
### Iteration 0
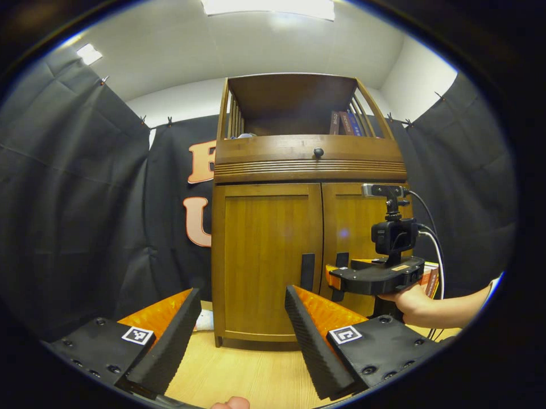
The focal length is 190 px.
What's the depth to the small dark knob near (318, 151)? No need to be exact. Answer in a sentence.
It's 457 millimetres away.
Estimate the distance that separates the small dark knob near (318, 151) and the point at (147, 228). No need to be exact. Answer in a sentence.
That's roughly 1017 millimetres.
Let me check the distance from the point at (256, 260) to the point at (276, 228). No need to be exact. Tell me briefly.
Straight line: 105 millimetres.
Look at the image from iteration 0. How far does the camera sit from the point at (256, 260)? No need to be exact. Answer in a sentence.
That's 435 millimetres.
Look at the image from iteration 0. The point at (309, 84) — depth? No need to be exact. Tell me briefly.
Around 654 millimetres.

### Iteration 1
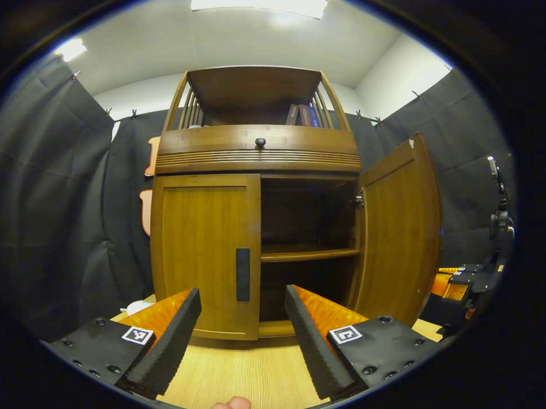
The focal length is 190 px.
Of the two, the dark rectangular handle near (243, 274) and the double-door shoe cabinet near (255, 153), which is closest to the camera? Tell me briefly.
Should be the dark rectangular handle.
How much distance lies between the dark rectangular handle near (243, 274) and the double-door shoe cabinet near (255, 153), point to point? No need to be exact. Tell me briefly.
334 millimetres
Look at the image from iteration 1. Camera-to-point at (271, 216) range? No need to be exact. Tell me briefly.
775 millimetres, roughly.
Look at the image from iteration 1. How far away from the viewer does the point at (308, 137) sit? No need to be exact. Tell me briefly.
473 millimetres from the camera.
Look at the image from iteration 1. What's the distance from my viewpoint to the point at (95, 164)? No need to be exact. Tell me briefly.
660 millimetres or so.
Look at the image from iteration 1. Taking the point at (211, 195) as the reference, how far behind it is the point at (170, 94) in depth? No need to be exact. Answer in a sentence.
My estimate is 997 millimetres.
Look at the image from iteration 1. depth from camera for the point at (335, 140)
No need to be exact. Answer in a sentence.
It's about 477 millimetres away.
